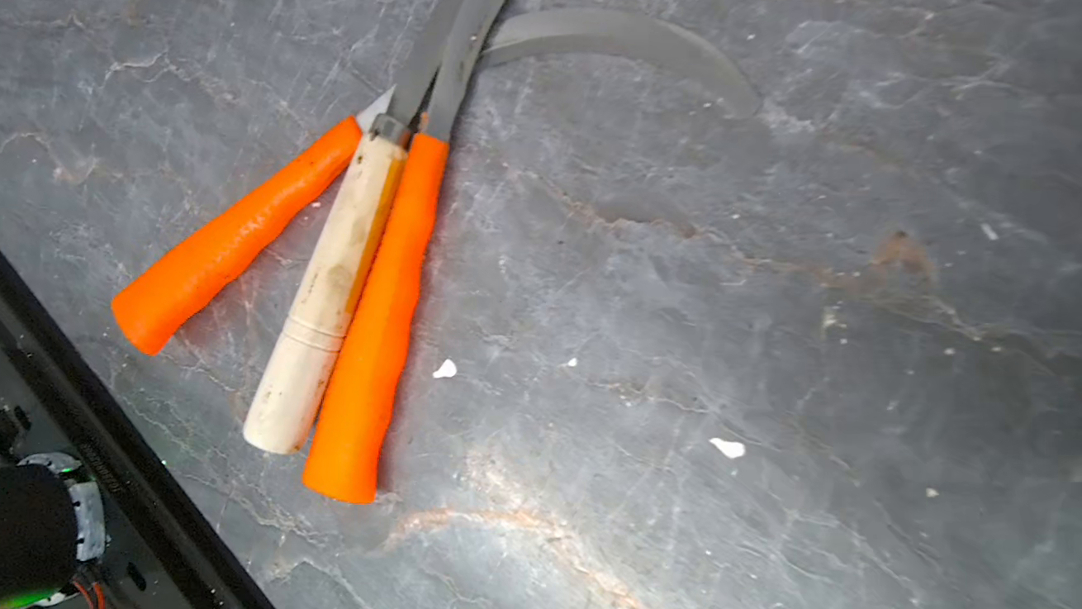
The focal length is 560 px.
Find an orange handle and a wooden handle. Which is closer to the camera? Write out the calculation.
Orange handle: at (177, 286), depth ≈ 25.5 cm
Wooden handle: at (298, 368), depth ≈ 22.4 cm
Comparison: 22.4 < 25.5
Closer to the camera: wooden handle
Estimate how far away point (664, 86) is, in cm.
20.8
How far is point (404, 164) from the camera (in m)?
0.23
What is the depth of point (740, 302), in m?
0.20
